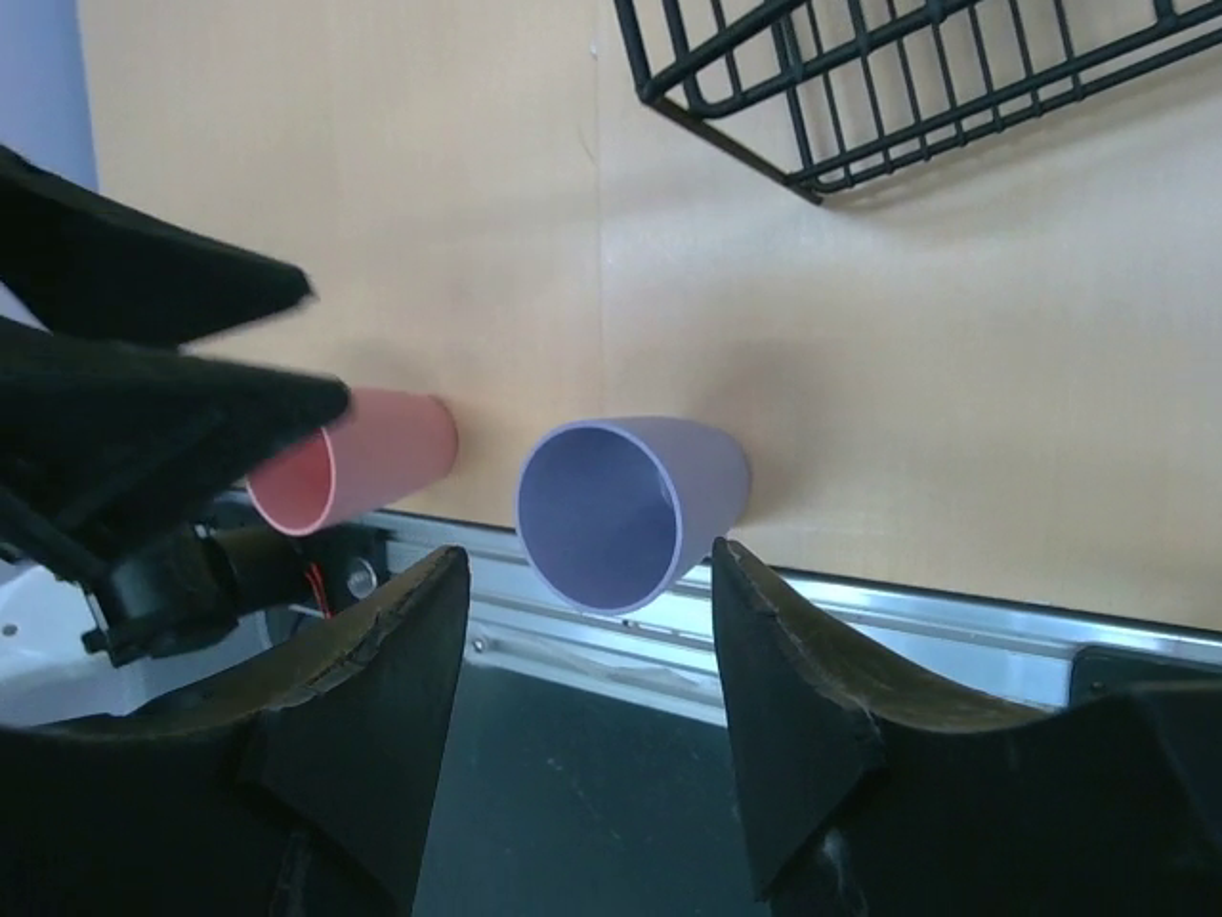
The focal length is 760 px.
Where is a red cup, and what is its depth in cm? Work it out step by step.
Pixel: (392, 444)
Edges: (255, 501), (447, 411)
Apparent span = √((447 − 255)² + (501 − 411)²) = 212 px
True span ≈ 11.8 cm
Distance from the camera = focal length × true span ÷ apparent span = 760 × 11.8 ÷ 212 = 42.3 cm
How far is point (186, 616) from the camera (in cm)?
45.1
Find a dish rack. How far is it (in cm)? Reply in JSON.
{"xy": [881, 85], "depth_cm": 31.6}
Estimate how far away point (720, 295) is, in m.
0.368
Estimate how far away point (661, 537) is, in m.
0.365
